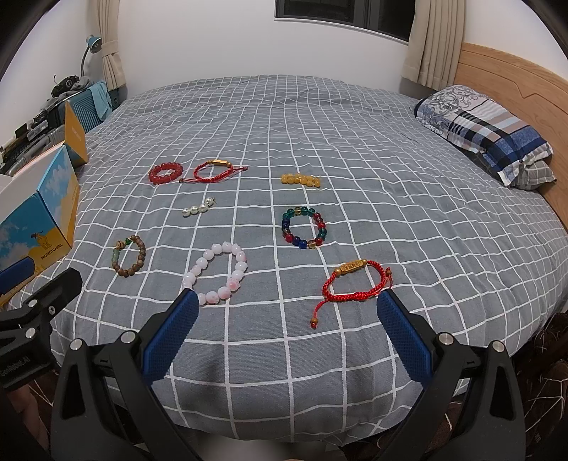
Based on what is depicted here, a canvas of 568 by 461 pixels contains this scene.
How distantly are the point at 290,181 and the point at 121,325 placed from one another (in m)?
0.302

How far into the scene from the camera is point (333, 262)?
22.9 cm

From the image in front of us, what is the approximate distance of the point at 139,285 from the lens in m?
0.190

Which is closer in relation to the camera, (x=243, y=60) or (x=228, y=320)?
(x=228, y=320)

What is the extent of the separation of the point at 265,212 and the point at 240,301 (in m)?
0.133

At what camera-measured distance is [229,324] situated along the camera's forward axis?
17.1 cm

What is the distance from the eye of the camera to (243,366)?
14.7 cm

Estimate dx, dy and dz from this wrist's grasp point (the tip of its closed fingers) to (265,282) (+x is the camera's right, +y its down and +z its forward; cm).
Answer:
(-2.5, 1.2, 7.7)

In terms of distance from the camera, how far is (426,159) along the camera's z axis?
0.460 meters

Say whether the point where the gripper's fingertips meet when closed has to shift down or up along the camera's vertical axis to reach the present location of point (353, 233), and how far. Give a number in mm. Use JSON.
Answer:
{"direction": "up", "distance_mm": 33}

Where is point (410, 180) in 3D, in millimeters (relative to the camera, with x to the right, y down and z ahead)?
(231, -98, 370)

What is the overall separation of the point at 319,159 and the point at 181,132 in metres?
0.424

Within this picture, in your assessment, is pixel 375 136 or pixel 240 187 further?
pixel 375 136

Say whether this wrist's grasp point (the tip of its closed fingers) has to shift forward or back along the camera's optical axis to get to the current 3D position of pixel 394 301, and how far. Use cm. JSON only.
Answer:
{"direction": "back", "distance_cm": 3.4}

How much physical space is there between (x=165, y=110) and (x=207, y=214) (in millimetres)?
815

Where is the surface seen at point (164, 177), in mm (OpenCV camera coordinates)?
(-218, -94, 329)

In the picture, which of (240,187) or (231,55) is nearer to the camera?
(240,187)

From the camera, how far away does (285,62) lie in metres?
0.938

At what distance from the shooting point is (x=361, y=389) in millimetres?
139

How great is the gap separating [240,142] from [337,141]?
237 millimetres

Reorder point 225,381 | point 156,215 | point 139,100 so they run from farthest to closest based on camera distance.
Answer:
point 139,100 → point 156,215 → point 225,381

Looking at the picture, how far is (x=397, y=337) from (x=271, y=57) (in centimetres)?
130.0

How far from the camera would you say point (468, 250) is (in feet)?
0.818

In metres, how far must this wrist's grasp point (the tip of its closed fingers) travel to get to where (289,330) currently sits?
0.063

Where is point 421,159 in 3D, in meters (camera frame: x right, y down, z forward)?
(0.328, -0.179, 0.455)

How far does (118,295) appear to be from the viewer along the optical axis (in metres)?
0.175

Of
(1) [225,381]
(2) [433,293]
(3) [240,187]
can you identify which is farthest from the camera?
(3) [240,187]
